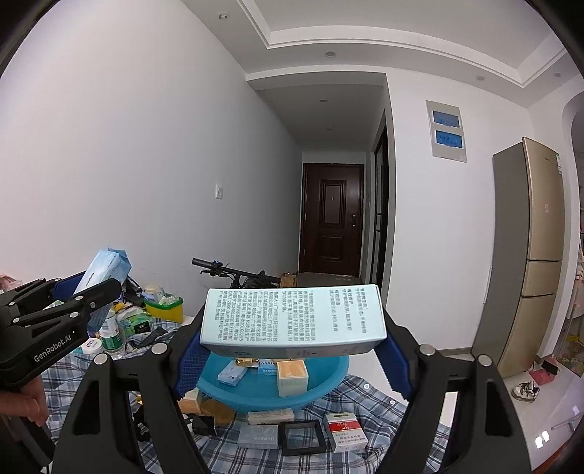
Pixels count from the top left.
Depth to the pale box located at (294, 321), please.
8.6 centimetres

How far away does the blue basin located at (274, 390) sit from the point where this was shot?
40.6 centimetres

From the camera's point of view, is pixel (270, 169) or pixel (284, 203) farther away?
pixel (284, 203)

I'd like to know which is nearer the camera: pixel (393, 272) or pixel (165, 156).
pixel (165, 156)

